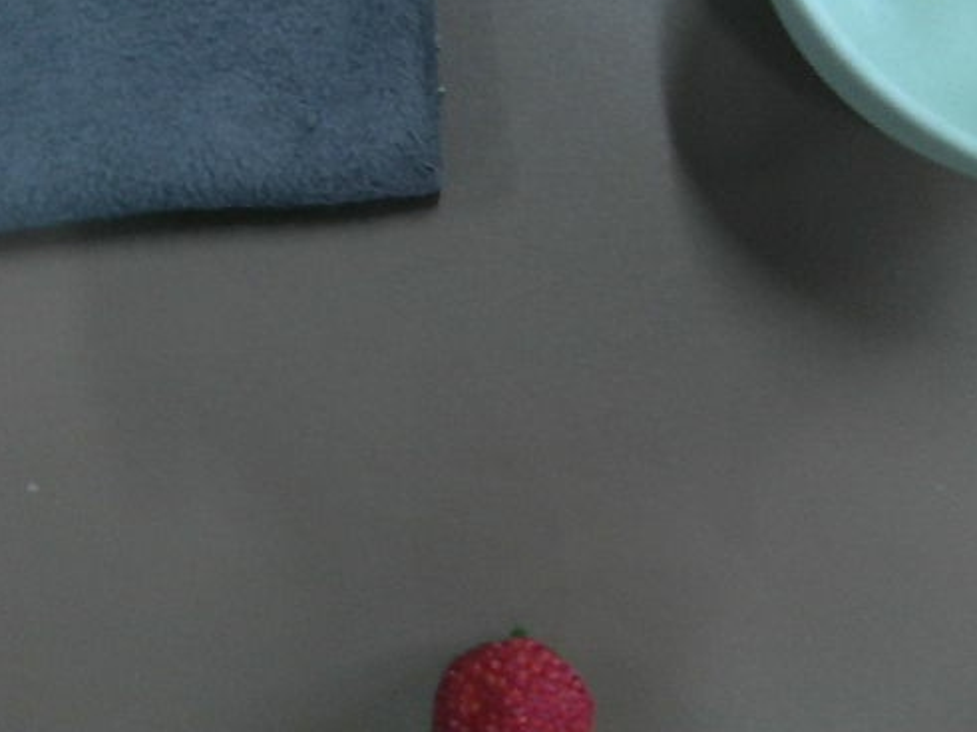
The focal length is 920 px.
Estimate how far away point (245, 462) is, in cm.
20.5
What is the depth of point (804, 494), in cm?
20.2
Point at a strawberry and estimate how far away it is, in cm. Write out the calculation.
Position in the image: (504, 687)
Edge pixels: (442, 682), (582, 682)
Apparent size = 582 - 442 = 140 px
True size ≈ 2.8 cm
Distance from the camera = focal length · true size / apparent size = 920 · 2.8 / 140 = 18.4 cm
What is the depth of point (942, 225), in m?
0.206
